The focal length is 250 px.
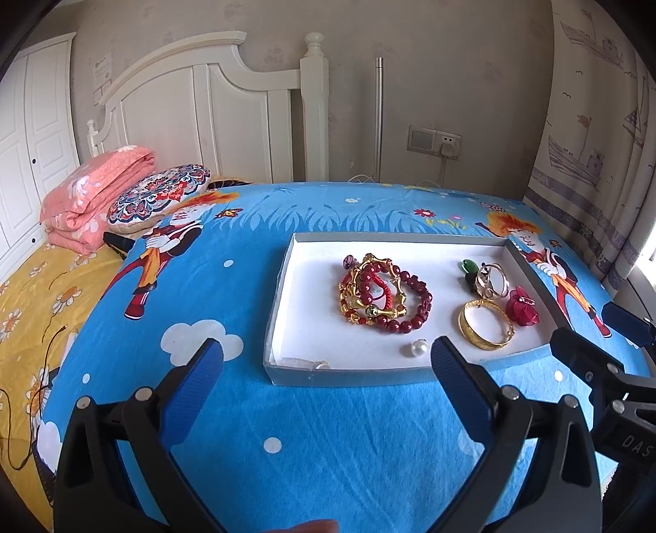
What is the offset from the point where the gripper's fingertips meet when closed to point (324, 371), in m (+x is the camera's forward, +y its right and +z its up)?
(0.027, -0.002, -0.032)

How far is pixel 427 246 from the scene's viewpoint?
29.1 centimetres

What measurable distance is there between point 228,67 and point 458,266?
0.928 meters

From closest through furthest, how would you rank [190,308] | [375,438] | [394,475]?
[394,475] → [375,438] → [190,308]

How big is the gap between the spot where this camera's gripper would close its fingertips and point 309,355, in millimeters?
78

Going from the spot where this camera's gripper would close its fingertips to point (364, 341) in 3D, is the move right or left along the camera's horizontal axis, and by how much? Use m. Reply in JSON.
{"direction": "right", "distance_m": 0.032}

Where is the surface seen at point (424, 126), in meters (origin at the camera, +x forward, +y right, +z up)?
(0.670, 0.310, 0.455)

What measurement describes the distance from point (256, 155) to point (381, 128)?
0.452m

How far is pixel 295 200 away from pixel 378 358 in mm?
317

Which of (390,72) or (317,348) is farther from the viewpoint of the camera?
(390,72)

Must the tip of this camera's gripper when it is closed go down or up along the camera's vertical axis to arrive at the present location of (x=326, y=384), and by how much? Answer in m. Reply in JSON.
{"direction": "down", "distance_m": 0.049}

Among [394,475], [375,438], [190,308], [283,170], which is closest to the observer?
[394,475]

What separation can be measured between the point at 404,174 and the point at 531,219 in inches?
18.24

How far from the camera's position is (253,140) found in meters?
0.786

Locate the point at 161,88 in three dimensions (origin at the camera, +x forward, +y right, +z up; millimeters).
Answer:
(685, -701, 768)

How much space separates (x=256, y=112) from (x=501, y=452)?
36.94 inches

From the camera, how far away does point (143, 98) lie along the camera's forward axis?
718mm

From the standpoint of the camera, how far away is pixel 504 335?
199 mm

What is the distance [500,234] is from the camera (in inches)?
14.08

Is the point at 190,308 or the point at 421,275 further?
the point at 421,275

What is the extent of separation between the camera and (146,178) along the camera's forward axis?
67.6 cm

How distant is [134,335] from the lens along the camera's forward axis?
0.206 meters

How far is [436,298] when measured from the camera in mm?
243

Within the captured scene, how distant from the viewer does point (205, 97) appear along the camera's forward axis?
2.311 ft

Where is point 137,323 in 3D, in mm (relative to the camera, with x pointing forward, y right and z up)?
(219, -211, -59)

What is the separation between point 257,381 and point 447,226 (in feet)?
1.147

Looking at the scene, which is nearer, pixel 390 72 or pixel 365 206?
pixel 365 206
